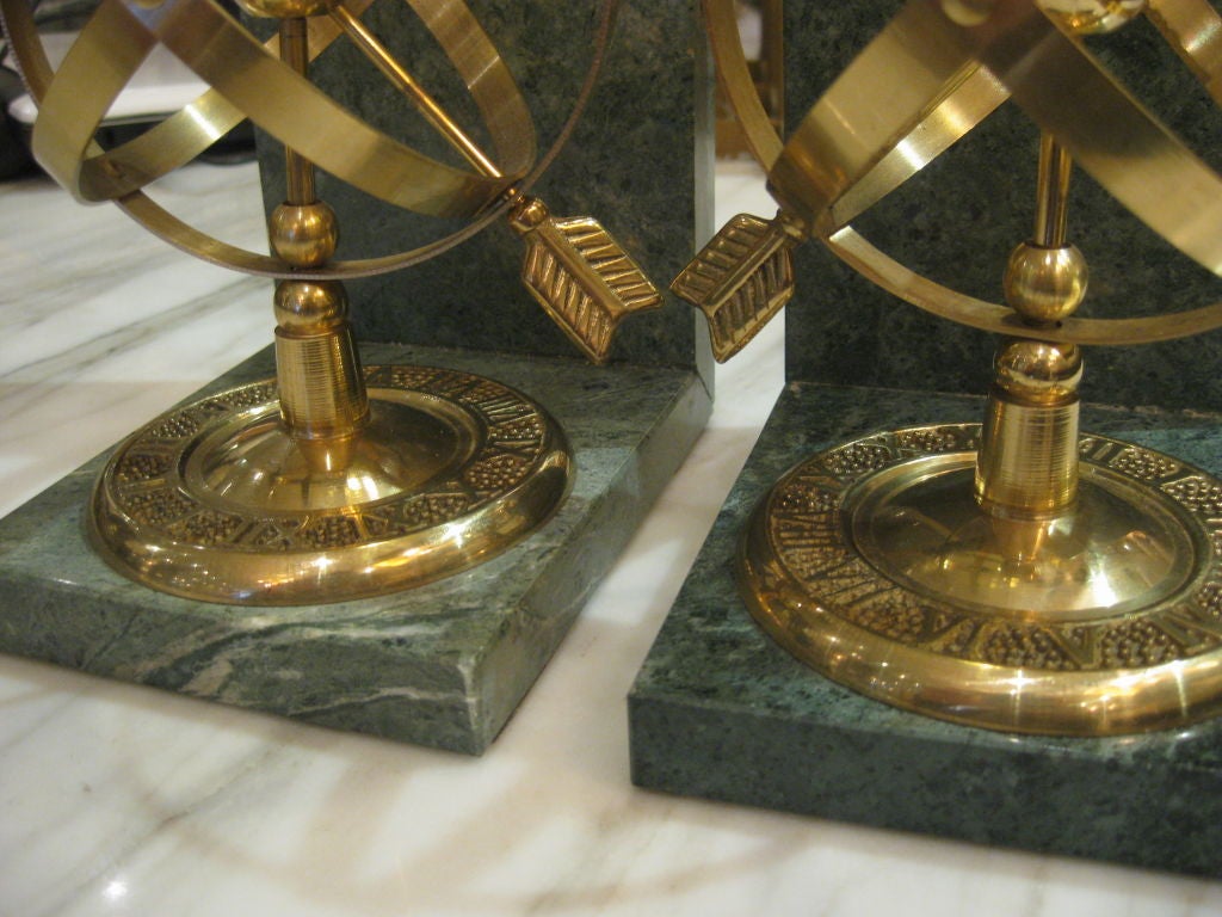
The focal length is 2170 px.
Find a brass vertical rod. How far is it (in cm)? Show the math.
Location: (300, 66)
Endpoints: (292, 17), (300, 203)
Span in the image = √((300 - 292)² + (203 - 17)²) = 186 px
Real span ≈ 3.7 cm
Depth = focal length × real span / span in the image = 2170 × 3.7 / 186 = 43.2 cm
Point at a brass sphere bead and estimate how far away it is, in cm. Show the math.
Location: (1045, 282)
Endpoints: (1006, 291), (1088, 271)
Span in the image = √((1088 - 1006)² + (291 - 271)²) = 84 px
Real span ≈ 1.5 cm
Depth = focal length × real span / span in the image = 2170 × 1.5 / 84 = 38.8 cm
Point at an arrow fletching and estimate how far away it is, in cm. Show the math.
Location: (741, 278)
Endpoints: (713, 355), (778, 214)
Span in the image = √((778 - 713)² + (355 - 214)²) = 155 px
Real span ≈ 2.7 cm
Depth = focal length × real span / span in the image = 2170 × 2.7 / 155 = 37.8 cm
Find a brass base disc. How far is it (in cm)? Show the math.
Location: (329, 492)
Endpoints: (88, 524), (568, 459)
Span in the image = √((568 - 88)² + (524 - 459)²) = 484 px
Real span ≈ 9.8 cm
Depth = focal length × real span / span in the image = 2170 × 9.8 / 484 = 43.9 cm
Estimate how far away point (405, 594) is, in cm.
41.4
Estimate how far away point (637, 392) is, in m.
0.503
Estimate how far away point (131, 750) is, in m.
0.403
